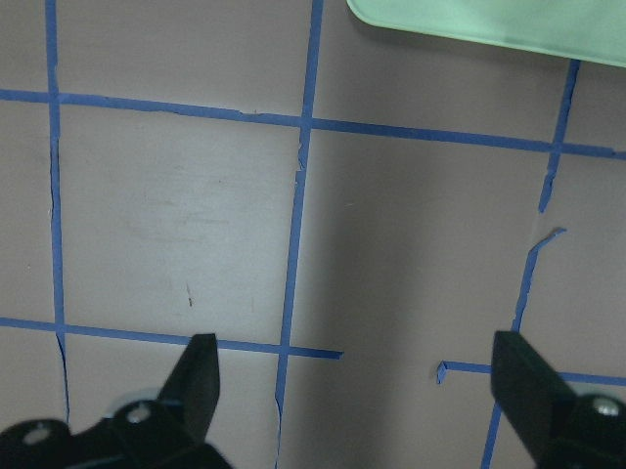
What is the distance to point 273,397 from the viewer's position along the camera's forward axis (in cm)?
49.7

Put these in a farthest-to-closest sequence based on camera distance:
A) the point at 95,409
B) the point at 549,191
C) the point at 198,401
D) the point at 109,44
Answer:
1. the point at 95,409
2. the point at 549,191
3. the point at 109,44
4. the point at 198,401

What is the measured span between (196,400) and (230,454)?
45.1 centimetres

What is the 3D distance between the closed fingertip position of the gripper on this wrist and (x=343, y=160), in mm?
295

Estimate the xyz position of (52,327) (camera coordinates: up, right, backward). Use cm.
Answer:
(-10.0, -28.2, -47.9)

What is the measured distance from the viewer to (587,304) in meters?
0.467

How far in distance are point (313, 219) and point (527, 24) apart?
0.258 m

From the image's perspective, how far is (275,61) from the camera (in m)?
0.413

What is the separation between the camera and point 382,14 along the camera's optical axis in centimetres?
39.9

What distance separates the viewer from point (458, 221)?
1.468ft

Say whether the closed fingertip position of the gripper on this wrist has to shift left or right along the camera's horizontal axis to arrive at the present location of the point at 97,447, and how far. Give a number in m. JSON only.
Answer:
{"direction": "left", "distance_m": 0.058}

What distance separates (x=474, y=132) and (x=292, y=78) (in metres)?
0.175

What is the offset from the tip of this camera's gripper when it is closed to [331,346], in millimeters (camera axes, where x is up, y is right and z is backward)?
(-81, -1, -322)

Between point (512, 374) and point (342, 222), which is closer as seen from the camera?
point (512, 374)

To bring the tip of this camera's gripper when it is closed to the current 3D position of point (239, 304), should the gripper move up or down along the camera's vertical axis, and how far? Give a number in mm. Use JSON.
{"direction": "down", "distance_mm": 35}

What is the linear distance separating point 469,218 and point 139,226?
1.060 feet

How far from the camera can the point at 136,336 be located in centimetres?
48.1

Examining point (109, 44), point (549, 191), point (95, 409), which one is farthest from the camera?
point (95, 409)

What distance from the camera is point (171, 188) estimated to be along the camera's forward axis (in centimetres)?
44.1

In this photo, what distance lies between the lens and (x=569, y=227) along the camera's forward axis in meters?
0.448

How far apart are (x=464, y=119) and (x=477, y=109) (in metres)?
0.015

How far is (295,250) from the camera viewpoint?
0.456 m

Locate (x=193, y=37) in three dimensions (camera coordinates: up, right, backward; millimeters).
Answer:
(175, -114, -409)

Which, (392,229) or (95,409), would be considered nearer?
(392,229)

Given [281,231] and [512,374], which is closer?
[512,374]

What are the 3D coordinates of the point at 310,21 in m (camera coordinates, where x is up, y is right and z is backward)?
(0.187, -0.009, -0.405)

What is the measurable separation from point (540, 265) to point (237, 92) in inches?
13.37
